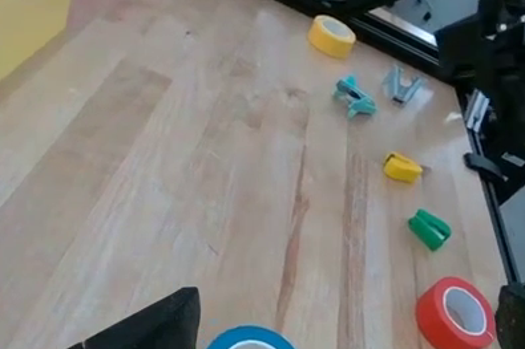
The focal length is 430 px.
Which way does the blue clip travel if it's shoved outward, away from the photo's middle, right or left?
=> right
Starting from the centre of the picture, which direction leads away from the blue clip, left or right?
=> left
